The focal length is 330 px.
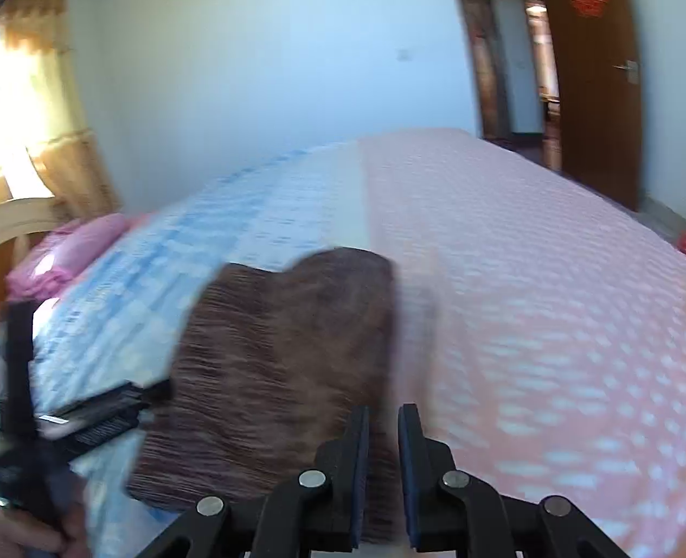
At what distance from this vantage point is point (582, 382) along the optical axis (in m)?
0.169

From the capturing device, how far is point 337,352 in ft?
0.741

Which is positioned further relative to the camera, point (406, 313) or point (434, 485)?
point (406, 313)

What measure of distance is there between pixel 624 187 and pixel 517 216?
2025 millimetres

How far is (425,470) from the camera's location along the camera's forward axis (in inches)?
2.75

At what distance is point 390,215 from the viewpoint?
48.6cm

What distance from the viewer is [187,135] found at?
2068mm

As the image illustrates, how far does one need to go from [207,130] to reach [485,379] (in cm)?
243.0

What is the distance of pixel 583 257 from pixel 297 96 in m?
2.157

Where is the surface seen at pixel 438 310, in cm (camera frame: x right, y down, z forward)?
(8.1, 2.6, 27.4)

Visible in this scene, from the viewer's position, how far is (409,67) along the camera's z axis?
6.135 feet

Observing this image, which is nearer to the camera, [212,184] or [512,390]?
[512,390]

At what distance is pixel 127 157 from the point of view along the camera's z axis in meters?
2.009

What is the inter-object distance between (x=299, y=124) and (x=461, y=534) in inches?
91.87

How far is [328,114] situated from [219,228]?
169.6 cm

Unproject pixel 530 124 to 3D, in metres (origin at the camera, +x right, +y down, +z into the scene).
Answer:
(2.211, -2.012, 3.333)

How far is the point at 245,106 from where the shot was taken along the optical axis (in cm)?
200.1

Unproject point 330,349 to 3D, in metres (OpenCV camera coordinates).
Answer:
(-0.009, 0.049, 0.230)

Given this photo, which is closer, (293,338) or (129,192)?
(293,338)

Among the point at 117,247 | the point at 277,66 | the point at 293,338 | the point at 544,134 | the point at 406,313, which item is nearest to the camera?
the point at 293,338

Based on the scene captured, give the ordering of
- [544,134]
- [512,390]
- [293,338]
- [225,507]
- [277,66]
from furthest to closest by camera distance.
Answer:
1. [544,134]
2. [277,66]
3. [293,338]
4. [512,390]
5. [225,507]

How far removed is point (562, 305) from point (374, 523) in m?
0.224

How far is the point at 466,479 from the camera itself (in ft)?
0.205
